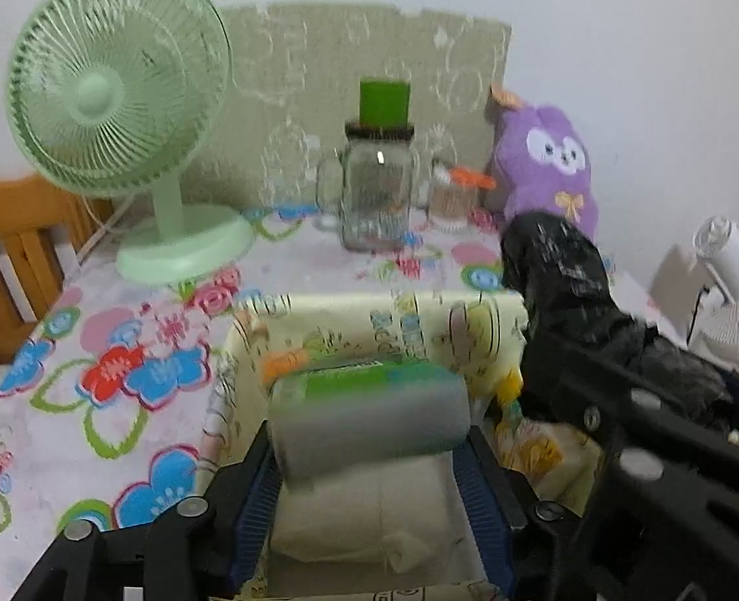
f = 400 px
Input: distance from camera to the spot at (438,29)?
Output: 42.5 cm
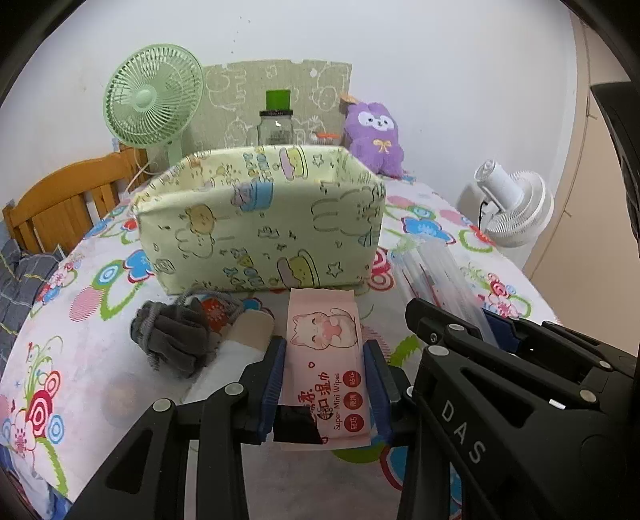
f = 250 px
Input: distance from camera to the spot at (256,430)?
Output: 6.3 cm
